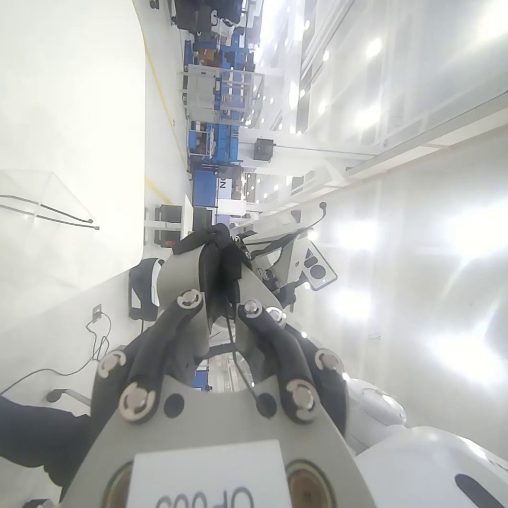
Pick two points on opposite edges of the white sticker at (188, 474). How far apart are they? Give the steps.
True span ≈ 3.5 cm
Edges: (132, 474), (285, 474)
Span in pixels = 285 - 132 = 153 px
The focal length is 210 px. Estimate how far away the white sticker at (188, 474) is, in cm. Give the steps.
Depth = focal length * true span / span in pixels = 210 * 3.5 / 153 = 4.8 cm
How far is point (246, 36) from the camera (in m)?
4.88
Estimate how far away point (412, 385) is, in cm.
366.5
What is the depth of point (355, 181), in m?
5.03
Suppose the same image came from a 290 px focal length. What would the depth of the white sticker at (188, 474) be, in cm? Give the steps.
Depth = focal length * true span / span in pixels = 290 * 3.5 / 153 = 6.6 cm
